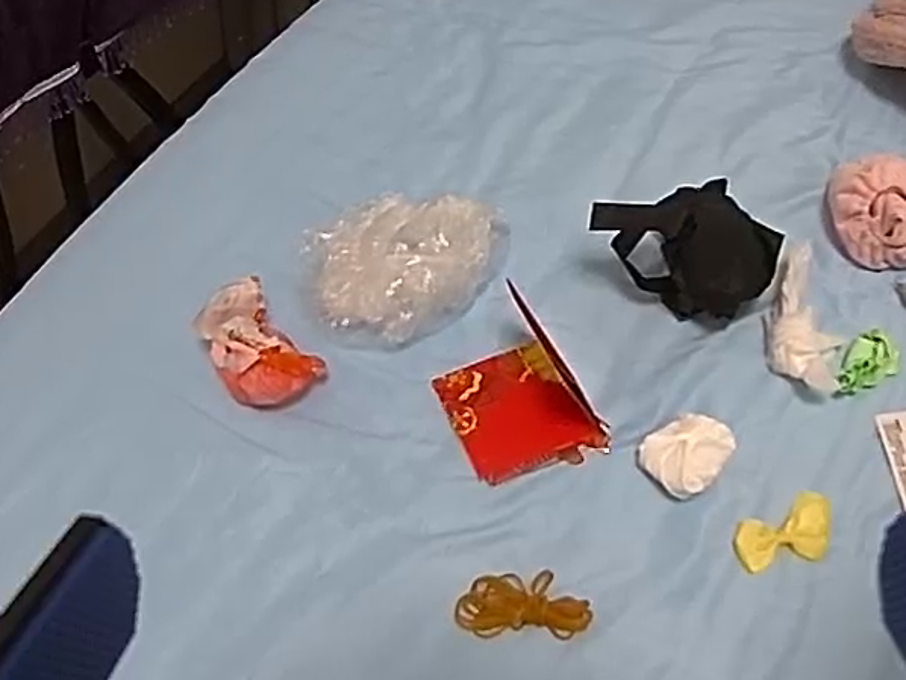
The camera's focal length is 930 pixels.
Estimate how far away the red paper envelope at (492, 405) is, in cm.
61.8
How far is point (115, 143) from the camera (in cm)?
130.2
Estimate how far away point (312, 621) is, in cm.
51.9
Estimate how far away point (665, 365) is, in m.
0.622
